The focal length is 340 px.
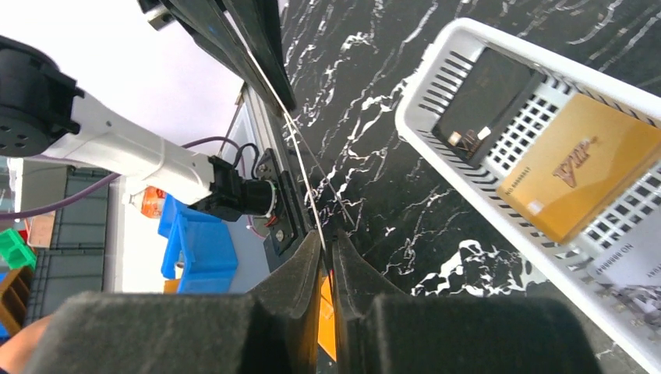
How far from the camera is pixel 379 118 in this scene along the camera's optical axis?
400 millimetres

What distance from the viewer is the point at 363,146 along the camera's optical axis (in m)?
0.42

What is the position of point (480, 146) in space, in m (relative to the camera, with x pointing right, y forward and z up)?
(0.124, 0.280, 0.037)

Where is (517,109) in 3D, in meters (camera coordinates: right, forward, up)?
(0.145, 0.260, 0.063)

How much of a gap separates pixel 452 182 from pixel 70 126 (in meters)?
0.36

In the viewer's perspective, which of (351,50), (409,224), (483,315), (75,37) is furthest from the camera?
(75,37)

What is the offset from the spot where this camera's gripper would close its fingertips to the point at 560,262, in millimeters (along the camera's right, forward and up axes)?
(145, 59, -26)

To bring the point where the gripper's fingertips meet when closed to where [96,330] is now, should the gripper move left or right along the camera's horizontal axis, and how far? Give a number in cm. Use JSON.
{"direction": "left", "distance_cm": 2.0}

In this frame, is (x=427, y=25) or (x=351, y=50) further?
(x=351, y=50)

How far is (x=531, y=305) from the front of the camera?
33mm

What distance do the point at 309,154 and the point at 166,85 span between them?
401mm

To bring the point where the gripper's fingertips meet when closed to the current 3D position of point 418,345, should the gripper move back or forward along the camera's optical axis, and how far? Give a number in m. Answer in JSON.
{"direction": "back", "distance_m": 0.116}

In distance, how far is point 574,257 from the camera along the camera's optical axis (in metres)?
0.22

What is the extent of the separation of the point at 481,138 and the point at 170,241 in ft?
2.42

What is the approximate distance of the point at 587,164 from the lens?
8.39 inches

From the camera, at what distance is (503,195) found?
0.25 meters

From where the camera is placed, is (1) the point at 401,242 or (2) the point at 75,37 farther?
(2) the point at 75,37

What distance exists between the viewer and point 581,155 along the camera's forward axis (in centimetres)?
21.5

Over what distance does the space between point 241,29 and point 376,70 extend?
286 millimetres

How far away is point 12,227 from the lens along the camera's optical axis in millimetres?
2039

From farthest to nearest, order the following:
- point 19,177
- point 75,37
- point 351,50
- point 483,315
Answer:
point 19,177, point 75,37, point 351,50, point 483,315

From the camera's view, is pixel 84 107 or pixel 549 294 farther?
pixel 84 107

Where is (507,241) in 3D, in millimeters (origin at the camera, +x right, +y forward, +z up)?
(140, 267, -41)

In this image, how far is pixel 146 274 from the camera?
2.19 metres

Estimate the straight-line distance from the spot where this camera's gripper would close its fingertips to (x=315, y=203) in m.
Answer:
0.35

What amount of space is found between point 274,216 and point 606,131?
47.4 cm

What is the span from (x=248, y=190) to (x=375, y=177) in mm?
246
